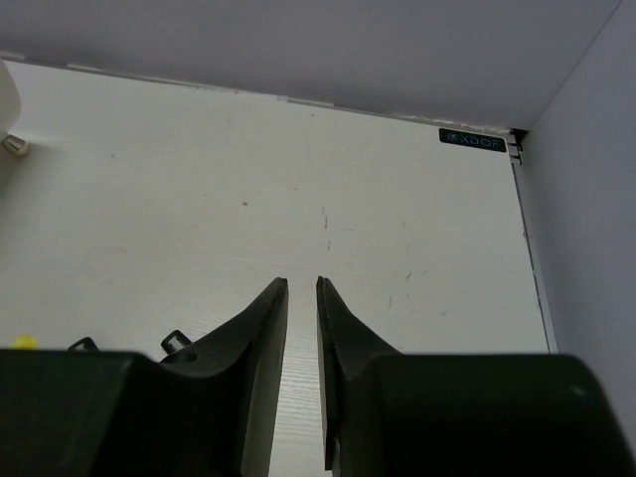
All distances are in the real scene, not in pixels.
Kindly provide the distance between pixel (240, 246) and pixel (262, 60). 32.4 cm
depth from camera for pixel (447, 59) 57.9 cm
I'm trying to figure out if pixel (353, 234) or pixel (262, 60) is closer to the camera. Which? pixel (353, 234)
